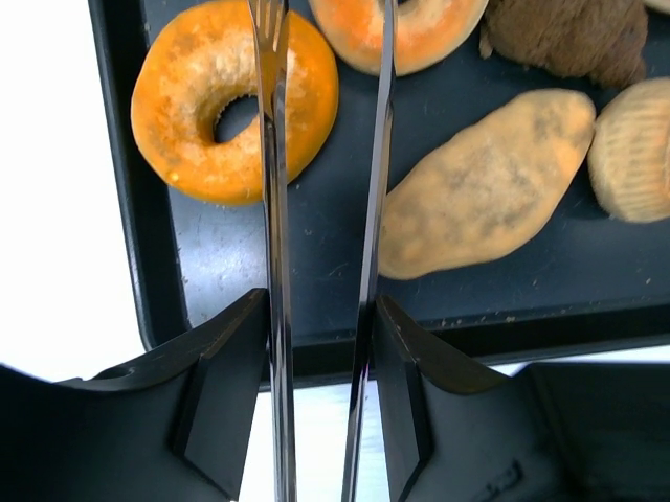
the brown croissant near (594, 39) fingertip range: 0.170 m
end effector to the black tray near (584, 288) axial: 0.051 m
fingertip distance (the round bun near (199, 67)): 0.111 m
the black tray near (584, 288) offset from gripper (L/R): right: 0.146 m
